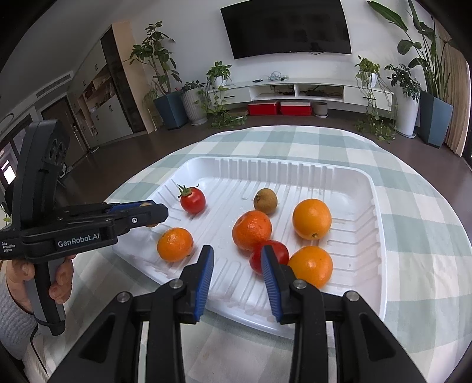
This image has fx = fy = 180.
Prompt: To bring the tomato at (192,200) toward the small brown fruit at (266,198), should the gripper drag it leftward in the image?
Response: No.

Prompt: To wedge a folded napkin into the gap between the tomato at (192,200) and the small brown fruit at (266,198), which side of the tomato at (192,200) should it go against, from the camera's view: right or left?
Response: Right.

